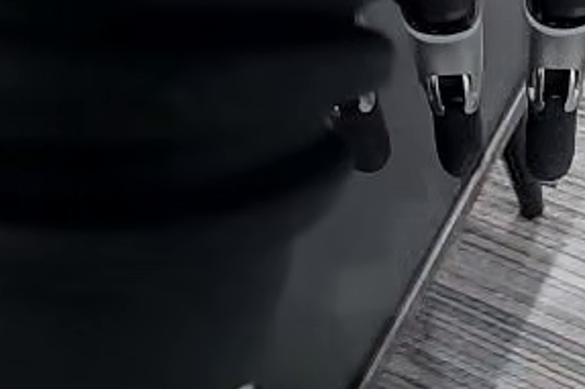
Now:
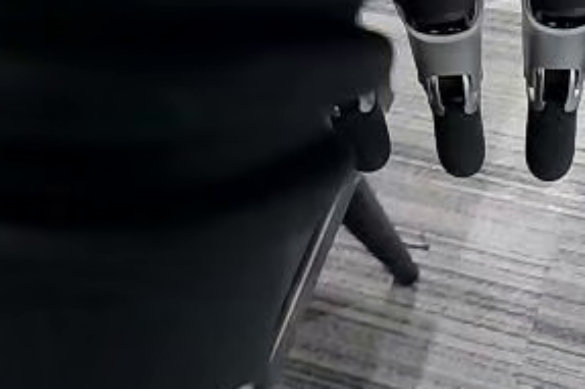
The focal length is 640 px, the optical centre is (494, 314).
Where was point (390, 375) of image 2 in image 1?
[505, 301]
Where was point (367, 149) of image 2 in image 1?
on the gripper
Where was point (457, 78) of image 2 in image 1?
on the gripper
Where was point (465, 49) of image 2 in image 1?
on the gripper
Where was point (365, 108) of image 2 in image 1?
on the gripper
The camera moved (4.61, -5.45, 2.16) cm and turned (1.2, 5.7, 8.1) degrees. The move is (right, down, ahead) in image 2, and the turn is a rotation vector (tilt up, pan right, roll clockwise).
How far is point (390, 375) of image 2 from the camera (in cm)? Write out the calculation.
Match in image 1: (505, 301)
Lens distortion: small
Corrected for the turn = (505, 301) rotated by (-1.2, -5.7, -8.1) degrees = (440, 317)
Parallax in y = 317 - 375 = -58 px
Pixels from centre = 317 - 314 = 3 px
Depth = (focal length * move down - pixels from centre * move ahead) / parallax = (640 * (-5.45) - 3 * 2.16) / (-58) = (-3488 - 6.48) / (-58) = -3494.48 / (-58) = 60.2 cm
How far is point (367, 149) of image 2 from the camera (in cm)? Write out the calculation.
Match in image 1: it moves with the camera, so can't triangulate
Depth ~ 17.7 cm
